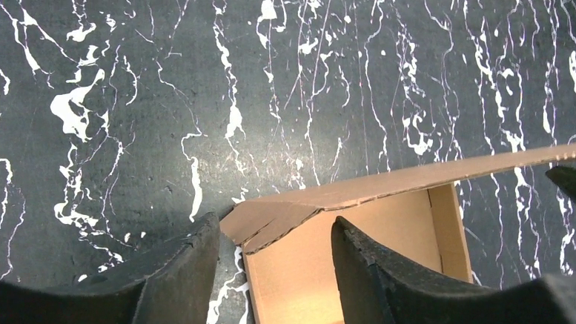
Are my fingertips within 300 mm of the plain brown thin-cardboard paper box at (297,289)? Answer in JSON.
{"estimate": true}
